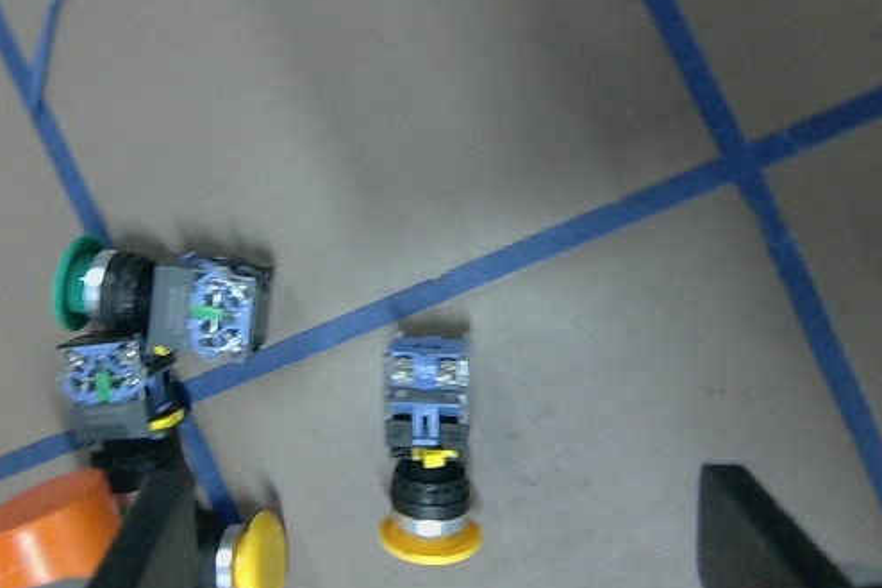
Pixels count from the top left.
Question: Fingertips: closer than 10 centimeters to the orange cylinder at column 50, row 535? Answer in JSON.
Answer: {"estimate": false}

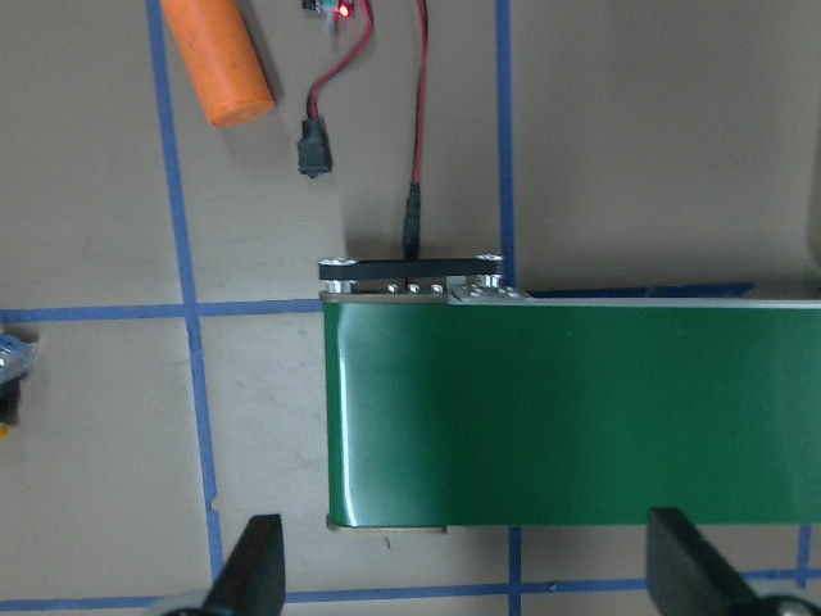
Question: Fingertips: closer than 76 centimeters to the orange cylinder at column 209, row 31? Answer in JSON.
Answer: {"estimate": true}

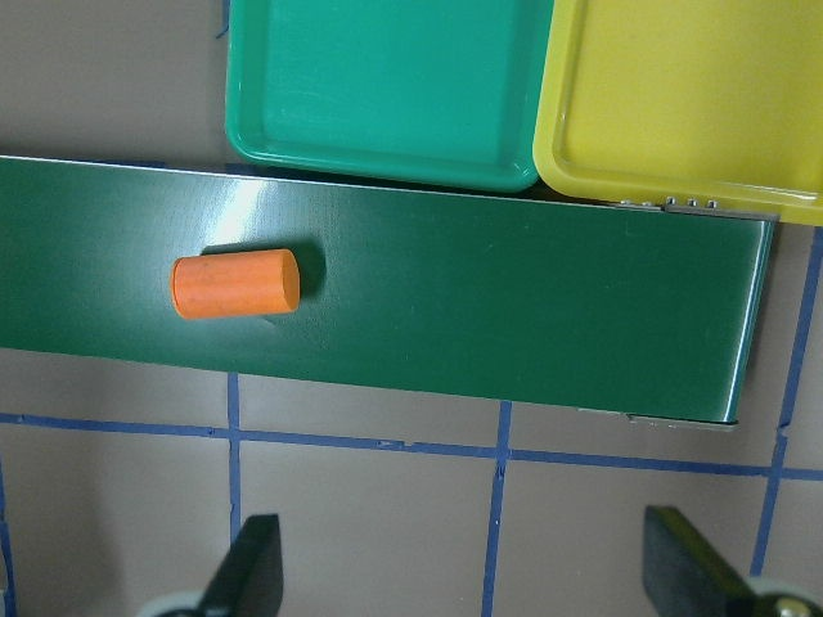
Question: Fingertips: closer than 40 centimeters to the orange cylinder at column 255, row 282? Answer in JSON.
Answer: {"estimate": true}

